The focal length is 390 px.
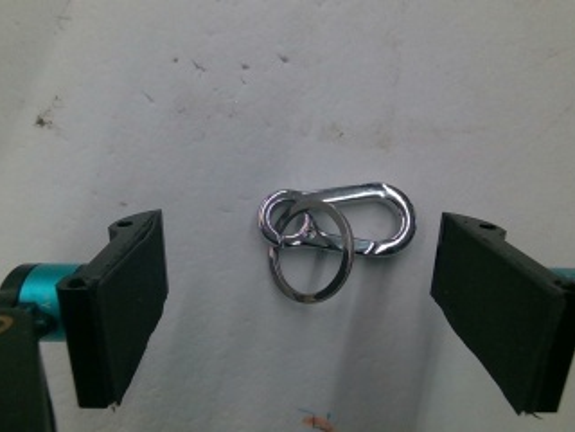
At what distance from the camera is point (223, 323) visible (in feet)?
0.391

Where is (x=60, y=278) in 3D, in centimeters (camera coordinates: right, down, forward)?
(-4.0, 1.1, 6.7)

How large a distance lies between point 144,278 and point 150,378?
2.00 inches

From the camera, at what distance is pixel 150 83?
0.134m

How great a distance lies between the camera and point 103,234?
0.123 meters

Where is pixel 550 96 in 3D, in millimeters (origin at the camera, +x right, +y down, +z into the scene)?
(89, -40, 137)

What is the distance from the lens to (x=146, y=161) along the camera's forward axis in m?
0.128

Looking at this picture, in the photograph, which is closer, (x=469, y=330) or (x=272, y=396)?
(x=469, y=330)

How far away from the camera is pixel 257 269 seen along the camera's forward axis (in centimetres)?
12.3

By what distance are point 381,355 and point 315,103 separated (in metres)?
0.084

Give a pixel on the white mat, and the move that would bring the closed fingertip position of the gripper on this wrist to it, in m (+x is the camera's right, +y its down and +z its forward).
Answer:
(466, 108), offset (0.058, -0.043, 0.021)

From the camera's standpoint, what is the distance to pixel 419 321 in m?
0.121

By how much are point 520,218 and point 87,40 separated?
0.526 ft

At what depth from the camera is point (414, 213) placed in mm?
126

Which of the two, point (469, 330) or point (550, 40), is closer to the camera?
point (469, 330)

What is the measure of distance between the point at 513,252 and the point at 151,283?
7.4 centimetres

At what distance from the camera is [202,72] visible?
0.443ft

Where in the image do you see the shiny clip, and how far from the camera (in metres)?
(347, 218), 0.127 metres
